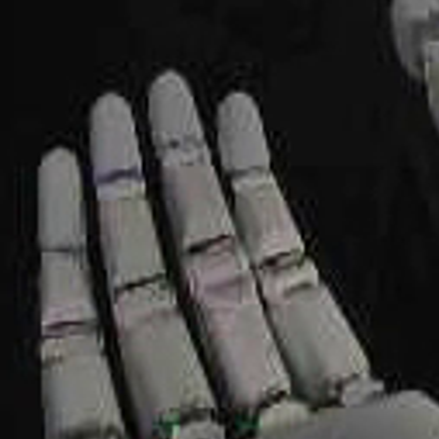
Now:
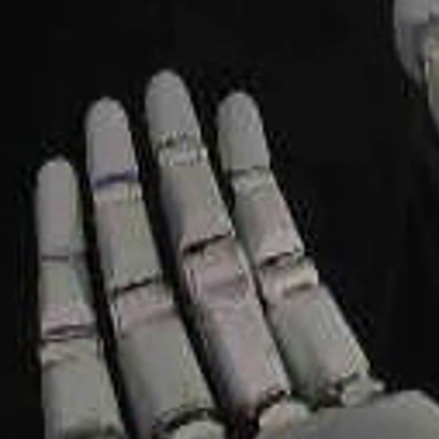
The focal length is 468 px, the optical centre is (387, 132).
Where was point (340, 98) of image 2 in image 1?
[324, 97]
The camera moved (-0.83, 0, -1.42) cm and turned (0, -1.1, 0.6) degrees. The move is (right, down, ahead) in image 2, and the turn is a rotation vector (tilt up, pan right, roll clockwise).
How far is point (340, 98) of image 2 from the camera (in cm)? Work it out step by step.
In image 1: (324, 97)
Lens distortion: too large to triangulate
Depth ≈ 65.9 cm
